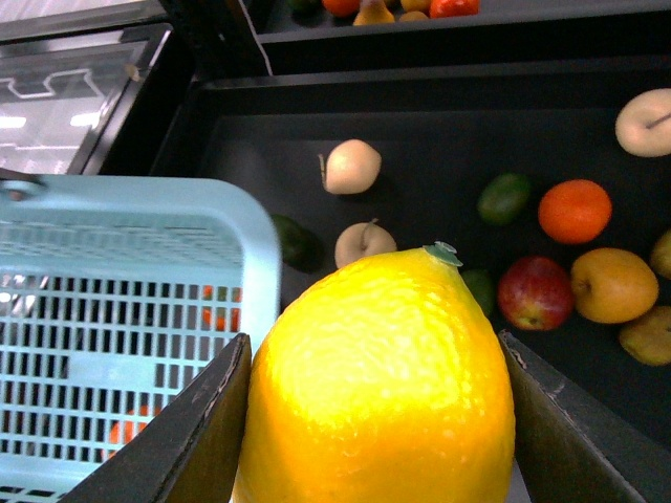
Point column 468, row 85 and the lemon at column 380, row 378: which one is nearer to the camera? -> lemon at column 380, row 378
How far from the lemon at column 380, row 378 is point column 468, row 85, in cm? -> 63.7
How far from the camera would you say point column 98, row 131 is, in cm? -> 63.5
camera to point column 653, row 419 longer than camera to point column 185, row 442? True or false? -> true
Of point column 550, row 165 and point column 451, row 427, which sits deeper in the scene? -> point column 550, row 165
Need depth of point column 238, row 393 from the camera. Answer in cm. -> 8.3
